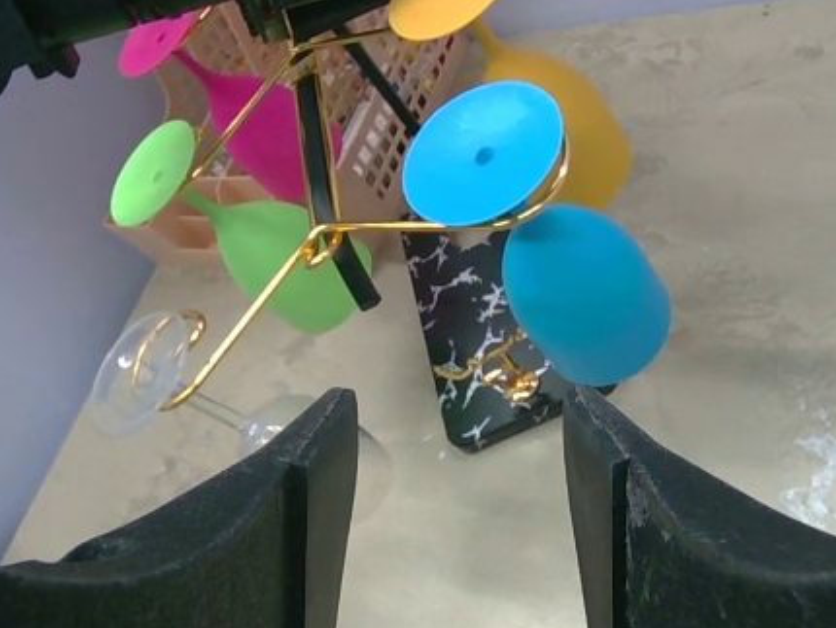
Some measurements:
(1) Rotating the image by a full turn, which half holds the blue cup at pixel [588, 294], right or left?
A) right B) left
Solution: A) right
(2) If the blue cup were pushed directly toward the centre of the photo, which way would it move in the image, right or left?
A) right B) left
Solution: B) left
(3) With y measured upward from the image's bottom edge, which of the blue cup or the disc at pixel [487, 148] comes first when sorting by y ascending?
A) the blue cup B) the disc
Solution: A) the blue cup
